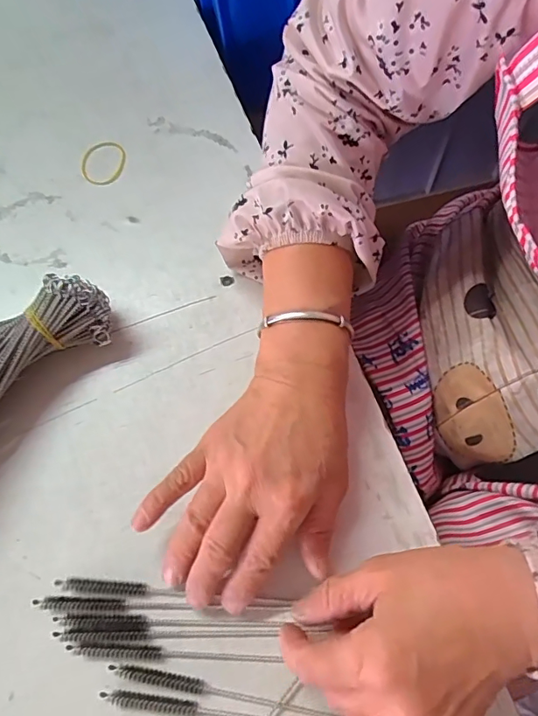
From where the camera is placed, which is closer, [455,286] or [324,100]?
[324,100]

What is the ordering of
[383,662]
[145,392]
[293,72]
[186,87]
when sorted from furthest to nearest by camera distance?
[186,87] → [145,392] → [293,72] → [383,662]

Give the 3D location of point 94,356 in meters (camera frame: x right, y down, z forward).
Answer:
(-0.124, -0.001, 0.351)

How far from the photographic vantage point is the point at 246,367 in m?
0.34

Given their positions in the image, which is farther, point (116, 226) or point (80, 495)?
point (116, 226)

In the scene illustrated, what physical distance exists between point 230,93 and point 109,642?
1.414 feet

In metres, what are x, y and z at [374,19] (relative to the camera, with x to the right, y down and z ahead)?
(0.054, -0.173, 0.246)

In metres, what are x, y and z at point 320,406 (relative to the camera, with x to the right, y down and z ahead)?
(0.030, 0.028, 0.281)

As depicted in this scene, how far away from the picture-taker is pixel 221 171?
0.41m

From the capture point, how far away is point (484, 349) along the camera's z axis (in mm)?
342

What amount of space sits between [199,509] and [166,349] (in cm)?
12.4

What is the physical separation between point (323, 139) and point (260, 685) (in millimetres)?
315

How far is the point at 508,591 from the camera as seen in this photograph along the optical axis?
0.22 metres

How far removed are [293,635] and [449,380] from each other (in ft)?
0.68

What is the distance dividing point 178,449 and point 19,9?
489mm

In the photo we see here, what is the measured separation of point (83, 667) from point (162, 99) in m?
0.43

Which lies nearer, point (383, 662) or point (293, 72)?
point (383, 662)

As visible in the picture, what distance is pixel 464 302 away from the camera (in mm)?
361

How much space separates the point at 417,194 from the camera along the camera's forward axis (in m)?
0.76

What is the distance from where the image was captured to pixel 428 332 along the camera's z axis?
0.37 m

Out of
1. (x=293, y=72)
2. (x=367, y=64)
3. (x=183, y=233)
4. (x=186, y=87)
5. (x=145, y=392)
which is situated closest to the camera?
(x=367, y=64)

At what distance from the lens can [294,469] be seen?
0.26 metres

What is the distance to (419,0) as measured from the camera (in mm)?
227
